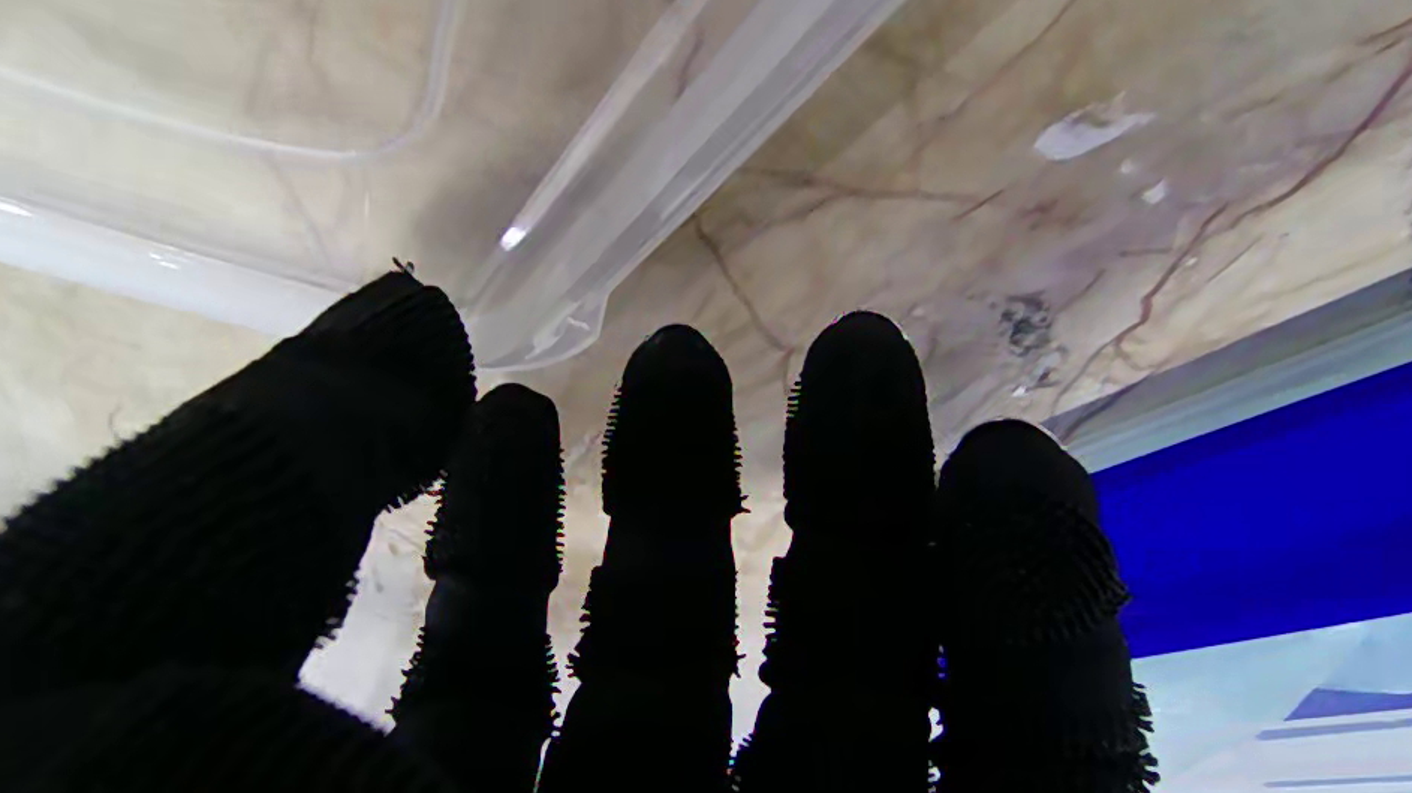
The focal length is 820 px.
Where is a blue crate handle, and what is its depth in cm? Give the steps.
Pixel: (1352, 491)
Edge pixels: (1357, 382), (1408, 612)
Span in pixels = sqrt((1408 - 1357)**2 + (612 - 382)**2) = 236 px
Actual span ~ 3.2 cm
Depth = focal length * actual span / span in pixels = 820 * 3.2 / 236 = 11.1 cm
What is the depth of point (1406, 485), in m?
0.111
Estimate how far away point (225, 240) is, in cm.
12.2
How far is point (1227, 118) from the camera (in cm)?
9.6
